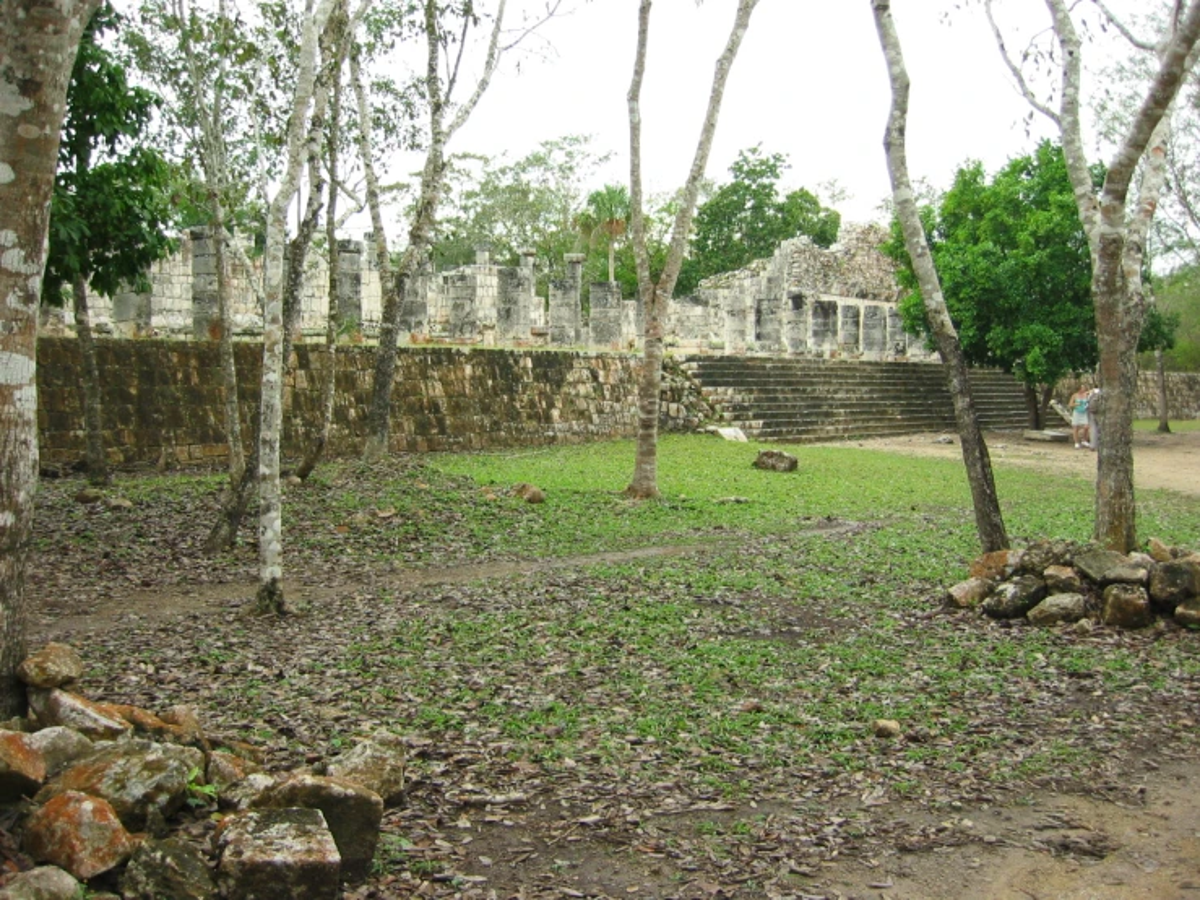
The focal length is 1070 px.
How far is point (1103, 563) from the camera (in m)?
6.566
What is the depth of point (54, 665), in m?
3.867
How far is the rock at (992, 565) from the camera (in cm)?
703.1
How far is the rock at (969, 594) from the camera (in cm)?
681.2
